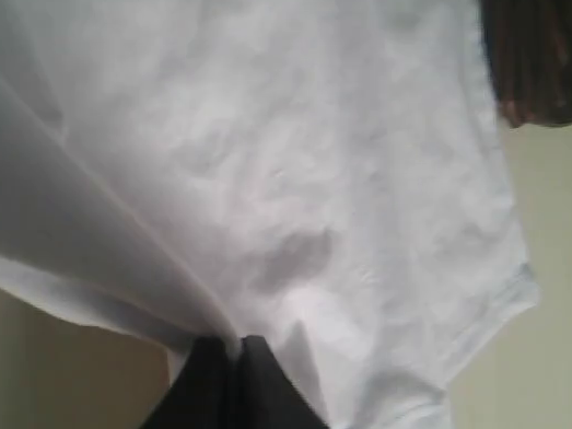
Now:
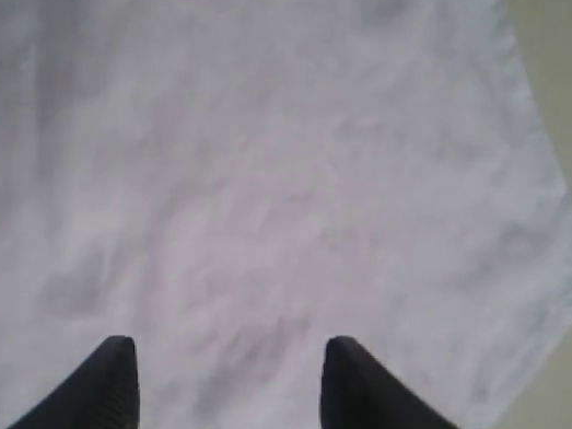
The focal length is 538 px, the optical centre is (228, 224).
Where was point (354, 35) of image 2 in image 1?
[300, 266]
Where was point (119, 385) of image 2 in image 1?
on the gripper
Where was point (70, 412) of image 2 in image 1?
on the gripper
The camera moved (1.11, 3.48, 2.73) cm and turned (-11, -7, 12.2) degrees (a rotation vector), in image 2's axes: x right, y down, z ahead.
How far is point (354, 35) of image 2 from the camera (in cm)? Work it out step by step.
In image 1: (300, 266)
Lens distortion: small
Corrected for the turn = (300, 266) rotated by (11, 7, -12.2) degrees = (365, 139)
Parallax in y = 139 − 35 = 104 px
Pixels from centre = 139 − 224 = -85 px
Depth = (focal length × move down − pixels from centre × move ahead) ÷ parallax = (538 × 3.48 − (-85) × 2.73) ÷ 104 = (1872.24 − (-232.05)) ÷ 104 = 2104.29 ÷ 104 = 20.2 cm
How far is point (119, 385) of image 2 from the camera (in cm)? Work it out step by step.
In image 1: it moves with the camera, so can't triangulate
Estimated depth ≈ 10.0 cm
